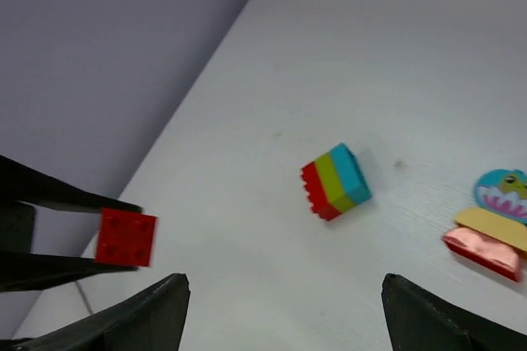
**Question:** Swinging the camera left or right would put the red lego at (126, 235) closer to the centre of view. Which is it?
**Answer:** left

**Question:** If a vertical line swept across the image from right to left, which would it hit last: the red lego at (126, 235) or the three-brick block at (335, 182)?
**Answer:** the red lego

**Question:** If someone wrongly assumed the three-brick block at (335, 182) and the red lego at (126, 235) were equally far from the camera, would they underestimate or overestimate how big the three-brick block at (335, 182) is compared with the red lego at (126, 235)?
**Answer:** underestimate

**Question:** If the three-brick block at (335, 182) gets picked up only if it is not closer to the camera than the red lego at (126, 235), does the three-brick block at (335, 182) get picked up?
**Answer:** yes

